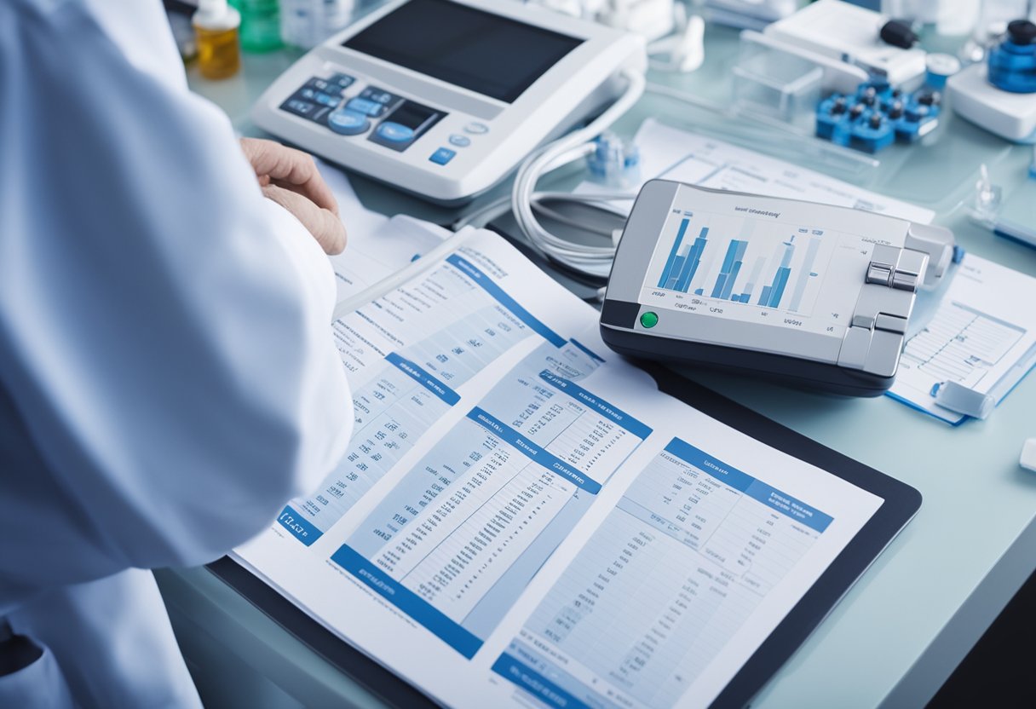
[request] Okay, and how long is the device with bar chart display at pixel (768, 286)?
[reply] 178 millimetres
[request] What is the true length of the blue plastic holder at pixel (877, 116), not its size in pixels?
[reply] 83 millimetres
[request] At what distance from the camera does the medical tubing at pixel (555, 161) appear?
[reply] 1029 millimetres
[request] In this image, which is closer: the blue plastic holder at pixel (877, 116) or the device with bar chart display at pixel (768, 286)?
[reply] The device with bar chart display
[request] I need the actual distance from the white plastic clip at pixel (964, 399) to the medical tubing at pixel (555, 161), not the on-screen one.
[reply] 309 millimetres
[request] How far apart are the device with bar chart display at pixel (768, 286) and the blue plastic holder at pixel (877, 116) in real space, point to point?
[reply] 252 millimetres
